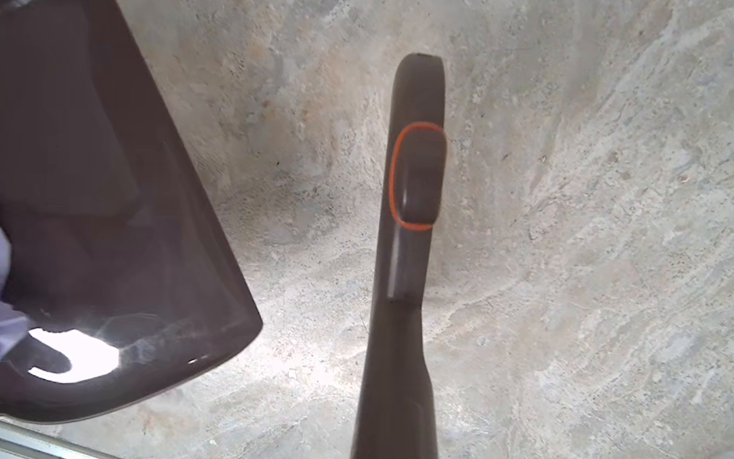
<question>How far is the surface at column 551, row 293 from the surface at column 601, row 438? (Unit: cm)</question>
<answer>10.1 centimeters</answer>
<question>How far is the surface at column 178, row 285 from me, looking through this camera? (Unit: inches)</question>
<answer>8.1 inches</answer>
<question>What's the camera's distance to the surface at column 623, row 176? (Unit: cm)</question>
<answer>28.5 centimeters</answer>
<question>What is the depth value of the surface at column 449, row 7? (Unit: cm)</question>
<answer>29.2 centimeters</answer>
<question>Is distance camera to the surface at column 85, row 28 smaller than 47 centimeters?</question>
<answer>yep</answer>
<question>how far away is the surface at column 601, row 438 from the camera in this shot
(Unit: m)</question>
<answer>0.295 meters</answer>
